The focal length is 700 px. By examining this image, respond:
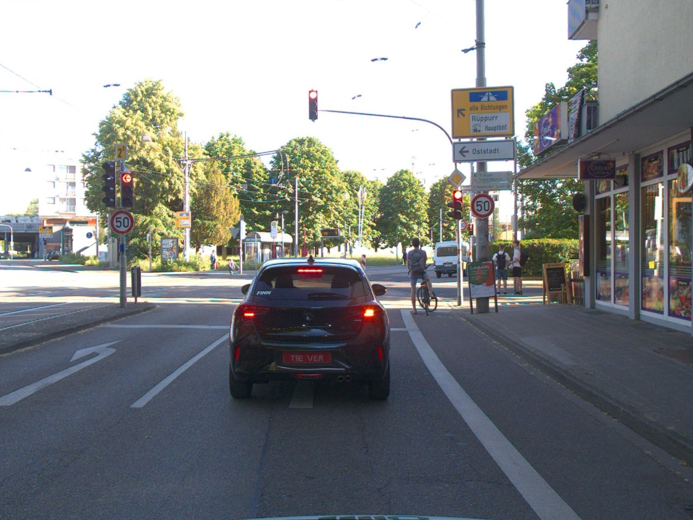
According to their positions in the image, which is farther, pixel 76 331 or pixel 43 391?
pixel 76 331

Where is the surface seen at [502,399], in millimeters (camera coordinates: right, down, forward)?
(1658, 1415, 7459)

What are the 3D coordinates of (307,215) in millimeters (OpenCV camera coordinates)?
(-4261, -4676, 76448)

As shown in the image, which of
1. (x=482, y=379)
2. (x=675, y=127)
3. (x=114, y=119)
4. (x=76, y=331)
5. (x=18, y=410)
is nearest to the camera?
(x=18, y=410)

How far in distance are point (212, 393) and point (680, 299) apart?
27.7ft

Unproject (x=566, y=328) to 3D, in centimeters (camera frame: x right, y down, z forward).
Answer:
(396, 118, 1269)

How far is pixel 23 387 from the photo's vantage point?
306 inches

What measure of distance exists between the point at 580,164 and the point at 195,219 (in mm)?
53087

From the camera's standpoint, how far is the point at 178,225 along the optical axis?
183 feet

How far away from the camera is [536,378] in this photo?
28.5 ft

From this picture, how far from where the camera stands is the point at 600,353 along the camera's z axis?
9562mm

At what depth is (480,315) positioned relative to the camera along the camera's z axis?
16.8m

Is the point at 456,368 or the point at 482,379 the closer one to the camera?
the point at 482,379

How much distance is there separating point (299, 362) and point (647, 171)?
9.57 m

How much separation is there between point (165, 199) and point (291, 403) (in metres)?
54.9

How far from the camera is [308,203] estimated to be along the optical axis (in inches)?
2964

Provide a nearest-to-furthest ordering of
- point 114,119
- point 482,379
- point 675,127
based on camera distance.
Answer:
1. point 482,379
2. point 675,127
3. point 114,119

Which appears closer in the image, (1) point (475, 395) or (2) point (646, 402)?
(2) point (646, 402)

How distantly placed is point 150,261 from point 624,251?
167 feet

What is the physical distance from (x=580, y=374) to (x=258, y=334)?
12.7 ft

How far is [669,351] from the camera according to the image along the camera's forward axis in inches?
373

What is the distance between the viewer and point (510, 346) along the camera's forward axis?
11.5 metres

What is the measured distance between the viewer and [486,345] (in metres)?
11.7
